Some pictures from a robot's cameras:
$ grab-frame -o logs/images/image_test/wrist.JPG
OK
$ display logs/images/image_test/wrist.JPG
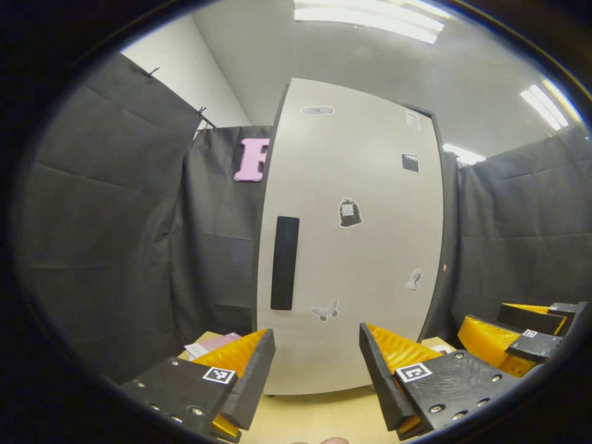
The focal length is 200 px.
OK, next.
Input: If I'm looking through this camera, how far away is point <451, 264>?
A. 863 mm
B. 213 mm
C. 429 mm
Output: A
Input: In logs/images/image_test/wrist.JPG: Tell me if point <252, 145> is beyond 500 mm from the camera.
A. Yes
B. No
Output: A
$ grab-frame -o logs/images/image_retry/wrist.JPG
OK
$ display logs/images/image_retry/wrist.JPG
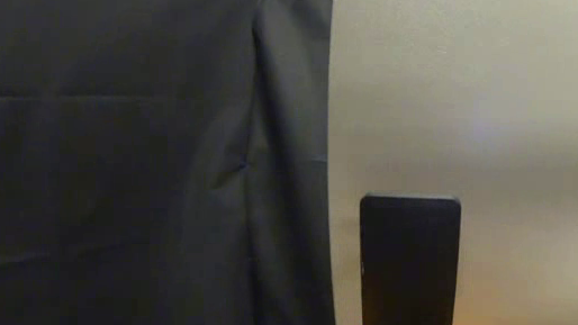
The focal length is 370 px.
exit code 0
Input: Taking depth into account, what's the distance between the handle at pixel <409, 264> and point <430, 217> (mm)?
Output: 20 mm
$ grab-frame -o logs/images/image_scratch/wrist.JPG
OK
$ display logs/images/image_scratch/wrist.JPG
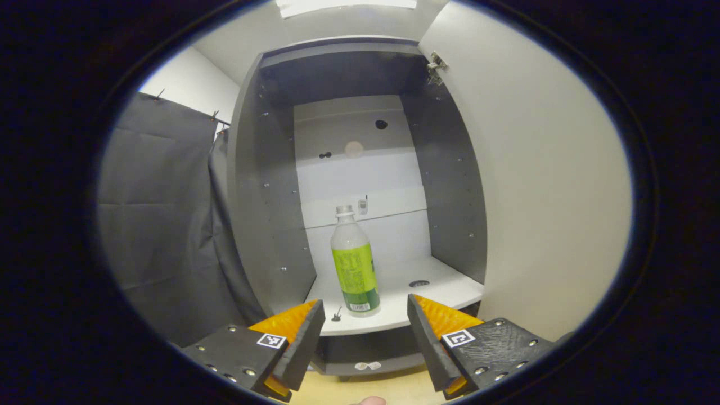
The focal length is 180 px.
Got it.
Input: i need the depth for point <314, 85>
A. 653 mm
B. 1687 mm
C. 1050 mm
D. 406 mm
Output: D
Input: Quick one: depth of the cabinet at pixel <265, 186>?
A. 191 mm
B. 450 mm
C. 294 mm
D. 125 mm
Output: C
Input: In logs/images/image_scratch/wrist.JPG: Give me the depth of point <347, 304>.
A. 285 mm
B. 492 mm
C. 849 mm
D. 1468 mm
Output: A
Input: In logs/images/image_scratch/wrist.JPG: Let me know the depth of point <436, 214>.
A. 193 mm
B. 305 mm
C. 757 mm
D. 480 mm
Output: D
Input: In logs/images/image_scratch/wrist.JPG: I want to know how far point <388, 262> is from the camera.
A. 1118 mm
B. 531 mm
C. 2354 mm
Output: B
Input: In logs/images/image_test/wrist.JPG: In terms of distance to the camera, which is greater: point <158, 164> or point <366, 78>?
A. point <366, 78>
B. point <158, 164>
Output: A
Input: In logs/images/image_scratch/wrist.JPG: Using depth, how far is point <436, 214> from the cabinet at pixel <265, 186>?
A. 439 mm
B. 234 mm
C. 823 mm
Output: A
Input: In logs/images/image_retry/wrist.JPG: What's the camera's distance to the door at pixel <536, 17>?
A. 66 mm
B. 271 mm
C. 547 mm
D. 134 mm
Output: D
